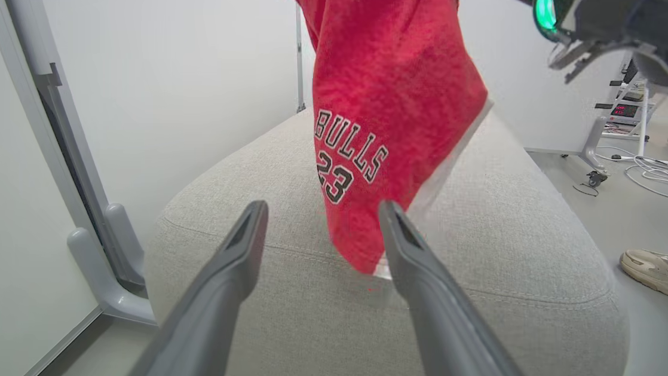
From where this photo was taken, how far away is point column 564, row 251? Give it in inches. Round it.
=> About 11 in.
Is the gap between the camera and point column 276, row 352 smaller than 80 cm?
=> yes
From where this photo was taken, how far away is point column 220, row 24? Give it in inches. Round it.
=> Depth: 31 in.
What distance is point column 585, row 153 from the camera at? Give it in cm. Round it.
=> 127 cm, roughly.
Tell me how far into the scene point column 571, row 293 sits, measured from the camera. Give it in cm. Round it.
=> Somewhere near 25 cm.
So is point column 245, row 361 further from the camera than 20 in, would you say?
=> no
